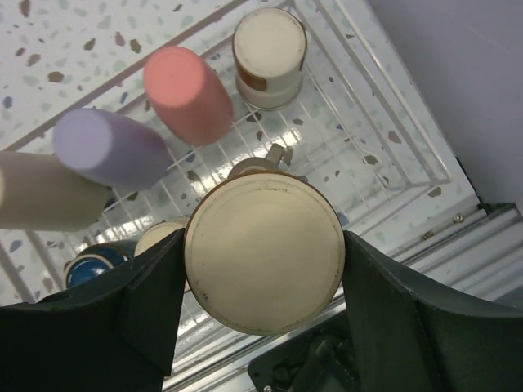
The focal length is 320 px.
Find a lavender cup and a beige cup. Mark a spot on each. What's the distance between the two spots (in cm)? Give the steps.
Lavender cup: pixel (110, 147), depth ≈ 26.6 cm
Beige cup: pixel (37, 193), depth ≈ 27.1 cm
Difference in the image plane ≈ 7.6 cm
Depth difference = 27.1 − 26.6 = 0.5 cm
Straight-line distance = √(difference in the image plane² + depth difference²) = √(7.6² + 0.5²) = 7.6 cm
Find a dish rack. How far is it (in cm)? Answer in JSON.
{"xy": [392, 122], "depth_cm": 41.5}
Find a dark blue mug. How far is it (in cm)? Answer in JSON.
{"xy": [86, 269], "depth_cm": 28.9}
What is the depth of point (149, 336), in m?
0.10
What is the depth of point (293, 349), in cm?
40.2
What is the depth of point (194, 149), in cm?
38.3
